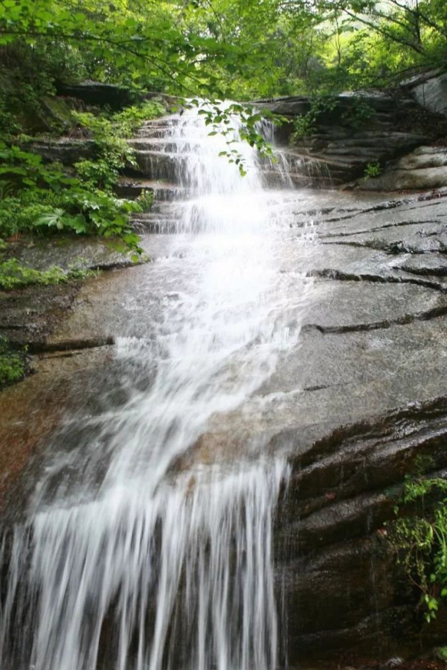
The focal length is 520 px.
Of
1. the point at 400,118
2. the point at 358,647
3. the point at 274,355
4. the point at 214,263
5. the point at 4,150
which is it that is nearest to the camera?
the point at 358,647

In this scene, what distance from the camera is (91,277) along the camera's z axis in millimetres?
8117

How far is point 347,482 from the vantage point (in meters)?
3.87

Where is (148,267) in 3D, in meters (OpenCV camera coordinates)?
(-1.24, -1.11, 8.48)

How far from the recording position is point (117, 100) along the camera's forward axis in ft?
46.4

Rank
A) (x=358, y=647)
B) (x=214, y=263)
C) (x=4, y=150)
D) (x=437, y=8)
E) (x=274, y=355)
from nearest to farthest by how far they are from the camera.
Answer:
(x=358, y=647) < (x=4, y=150) < (x=274, y=355) < (x=214, y=263) < (x=437, y=8)

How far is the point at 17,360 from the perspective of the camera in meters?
5.88

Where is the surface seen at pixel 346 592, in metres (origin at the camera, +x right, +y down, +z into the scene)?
(0.86, 1.81, 3.64)

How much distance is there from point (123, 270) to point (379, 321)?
4.31m

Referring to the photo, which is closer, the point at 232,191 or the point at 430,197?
the point at 430,197

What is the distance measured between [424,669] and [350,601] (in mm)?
626

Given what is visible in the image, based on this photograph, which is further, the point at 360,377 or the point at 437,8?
the point at 437,8

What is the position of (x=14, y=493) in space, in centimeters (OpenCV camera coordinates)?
(-172, 130, 420)

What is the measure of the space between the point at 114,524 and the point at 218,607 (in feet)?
3.21

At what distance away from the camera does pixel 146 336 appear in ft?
21.0

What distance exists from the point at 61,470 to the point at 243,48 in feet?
12.6

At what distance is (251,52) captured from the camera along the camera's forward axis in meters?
4.27

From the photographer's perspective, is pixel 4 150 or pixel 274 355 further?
pixel 274 355

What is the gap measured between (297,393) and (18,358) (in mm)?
3288

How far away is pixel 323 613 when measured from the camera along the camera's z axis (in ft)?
12.0

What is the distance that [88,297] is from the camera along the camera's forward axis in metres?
7.41

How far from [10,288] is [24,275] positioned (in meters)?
0.32

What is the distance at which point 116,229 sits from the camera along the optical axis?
4.59 meters
